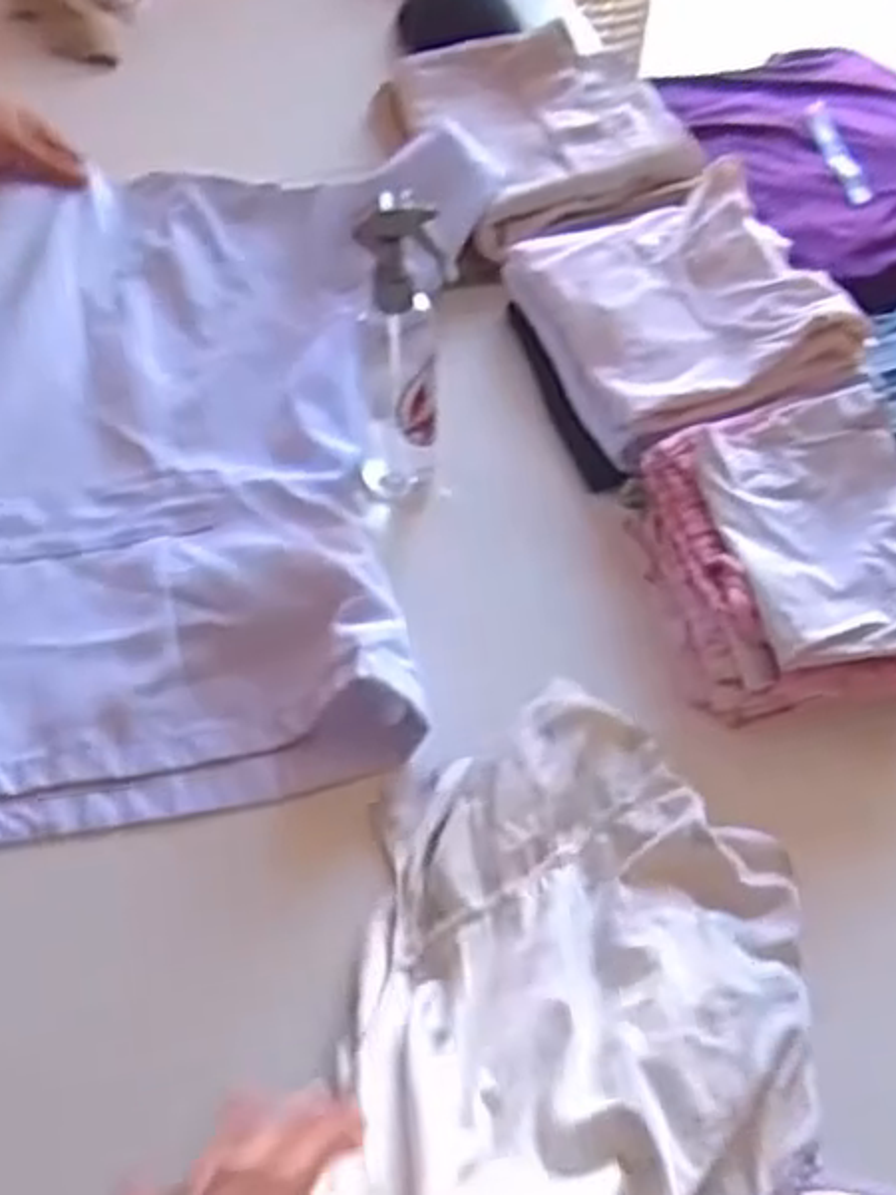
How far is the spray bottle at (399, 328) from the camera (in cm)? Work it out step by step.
Edge pixels: (403, 190), (412, 495)
Physical span ≈ 18.3 cm
Span in pixels = √((412 - 403)² + (495 - 190)²) = 305 px
Focal length ≈ 1250 px
Distance = focal length · physical span / span in pixels = 1250 · 18.3 / 305 = 75.0 cm
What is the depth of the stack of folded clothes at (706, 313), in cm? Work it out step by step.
Edge pixels: (567, 405), (846, 289)
Physical span ≈ 20.7 cm
Span in pixels = √((846 - 567)² + (405 - 289)²) = 302 px
Distance = focal length · physical span / span in pixels = 1250 · 20.7 / 302 = 85.7 cm
